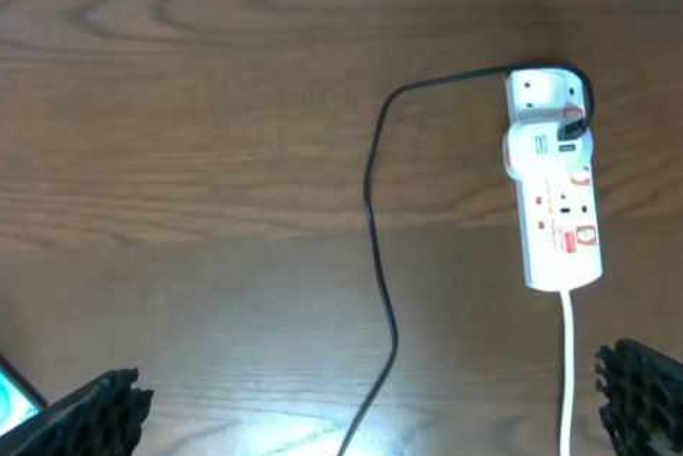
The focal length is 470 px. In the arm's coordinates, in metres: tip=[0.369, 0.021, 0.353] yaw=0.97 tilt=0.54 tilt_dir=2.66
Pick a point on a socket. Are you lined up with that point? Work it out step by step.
Socket: pixel (560, 194)
Going straight down, the gripper lands at: (382, 298)
Gap right in the picture ≈ 0.162 m
Gap up in the picture ≈ 0.095 m
Picture right, in the arm's axes = (cos(yaw), sin(yaw)) = (cos(0.97), sin(0.97)) = (0.565, 0.825)
Picture up, in the arm's axes = (-sin(yaw), cos(yaw)) = (-0.825, 0.565)
Move = gap right × picture right + gap up × picture up = 0.162 × (0.565, 0.825) + 0.095 × (-0.825, 0.565) = (0.013, 0.187) m
Goal = tip + move = (0.369, 0.021) + (0.013, 0.187) = (0.382, 0.208) m
Distance to move = √(0.013² + 0.187²) = 0.187 m
Lined up (within 0.02 m)? 0.187 ≥ 0.02, so no
